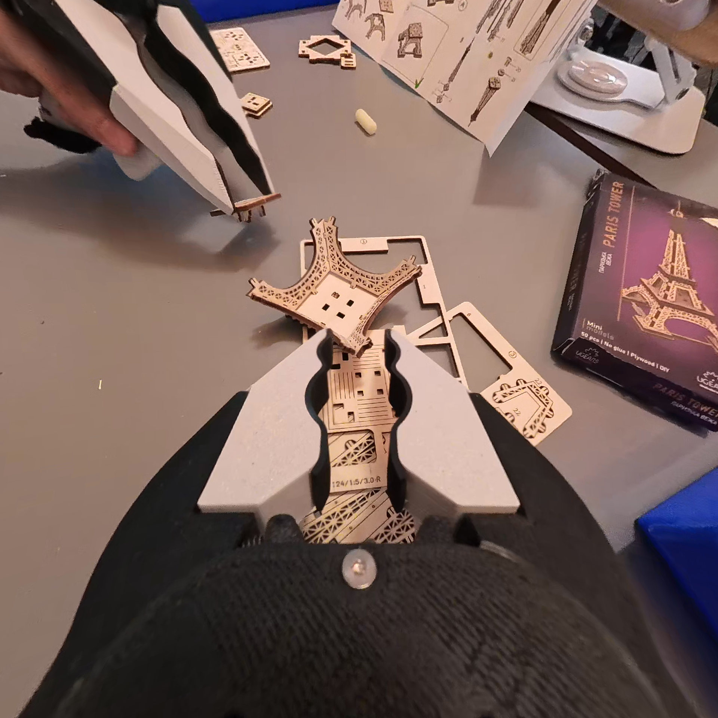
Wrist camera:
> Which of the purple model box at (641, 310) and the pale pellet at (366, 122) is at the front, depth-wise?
The purple model box
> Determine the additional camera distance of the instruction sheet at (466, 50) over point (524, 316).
73 millimeters
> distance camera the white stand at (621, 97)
320 millimeters
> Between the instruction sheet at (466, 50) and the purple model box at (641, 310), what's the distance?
276 millimeters
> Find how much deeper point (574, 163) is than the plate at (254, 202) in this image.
101 millimeters
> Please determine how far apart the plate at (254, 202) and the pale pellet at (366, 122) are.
169 millimeters
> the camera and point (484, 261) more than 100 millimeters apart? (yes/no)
Yes
